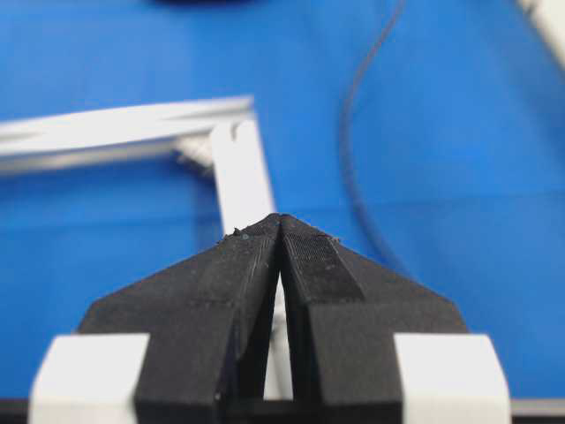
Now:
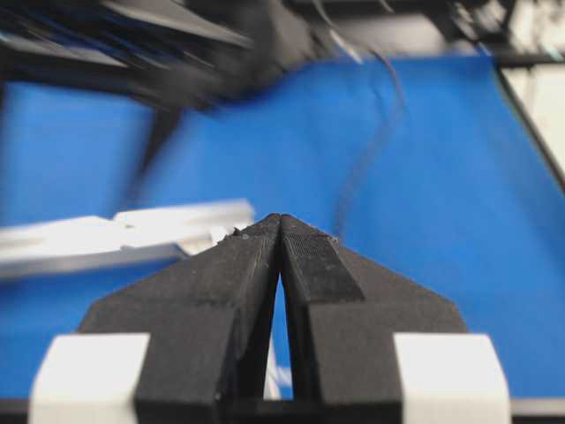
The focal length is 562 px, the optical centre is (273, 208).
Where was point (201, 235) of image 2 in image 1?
[201, 129]
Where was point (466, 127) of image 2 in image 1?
[473, 29]
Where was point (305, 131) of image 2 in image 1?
[305, 31]
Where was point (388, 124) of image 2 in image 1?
[392, 26]
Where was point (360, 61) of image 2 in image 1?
out of view
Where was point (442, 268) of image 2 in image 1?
[446, 166]
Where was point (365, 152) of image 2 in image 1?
[367, 53]
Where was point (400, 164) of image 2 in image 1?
[404, 65]
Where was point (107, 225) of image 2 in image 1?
[100, 120]
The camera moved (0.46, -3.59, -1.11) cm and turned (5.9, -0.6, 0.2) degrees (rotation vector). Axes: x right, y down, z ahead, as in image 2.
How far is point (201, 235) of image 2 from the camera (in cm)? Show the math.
Match in image 1: (201, 129)
Lens distortion: small
With the camera's turn undone = (201, 129) rotated by (-5.9, 0.6, -0.2) degrees = (207, 188)
Disparity in y = 188 - 235 = -47 px
Pixels from centre = 188 - 208 = -20 px
Depth = (focal length · move down - pixels from centre · move ahead) / disparity = (562 · (-3.59) - (-20) · (-1.11)) / (-47) = (-2017.58 - 22.2) / (-47) = -2039.78 / (-47) = 43.4 cm
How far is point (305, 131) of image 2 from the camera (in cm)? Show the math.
Match in image 1: (305, 31)
Lens distortion: small
With the camera's turn undone = (305, 31) rotated by (-5.9, 0.6, -0.2) degrees = (309, 93)
Disparity in y = 93 - 131 = -38 px
Pixels from centre = 93 - 208 = -115 px
Depth = (focal length · move down - pixels from centre · move ahead) / disparity = (562 · (-3.59) - (-115) · (-1.11)) / (-38) = (-2017.58 - 127.65) / (-38) = -2145.23 / (-38) = 56.5 cm
